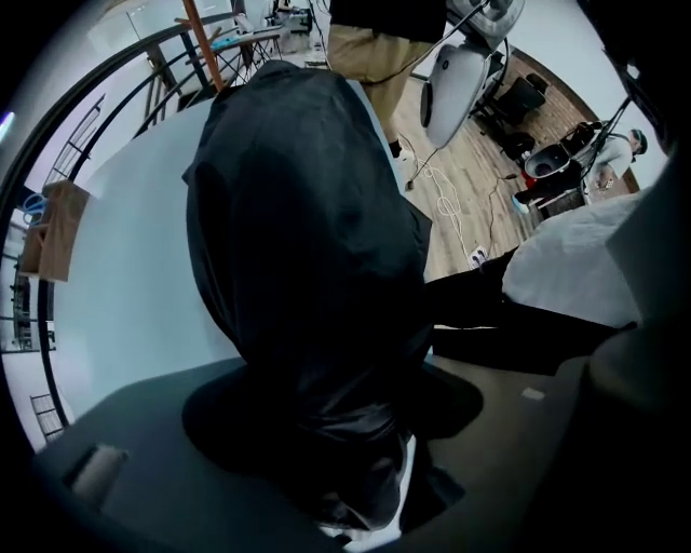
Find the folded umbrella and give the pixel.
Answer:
(314, 238)

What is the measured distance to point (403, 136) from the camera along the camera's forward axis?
109.7cm

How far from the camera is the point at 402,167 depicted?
1.039 metres

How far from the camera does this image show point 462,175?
44.11 inches

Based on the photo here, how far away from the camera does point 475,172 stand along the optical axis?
45.64 inches

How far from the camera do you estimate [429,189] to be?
41.02 inches

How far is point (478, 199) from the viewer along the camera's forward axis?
3.622ft

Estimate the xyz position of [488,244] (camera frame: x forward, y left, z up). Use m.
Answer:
(1.049, -1.194, 0.232)

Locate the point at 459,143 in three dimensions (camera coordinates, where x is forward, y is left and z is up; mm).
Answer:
(1206, -1233, 1360)

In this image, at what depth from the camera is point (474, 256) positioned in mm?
1011

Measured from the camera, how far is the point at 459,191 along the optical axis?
1.082 meters
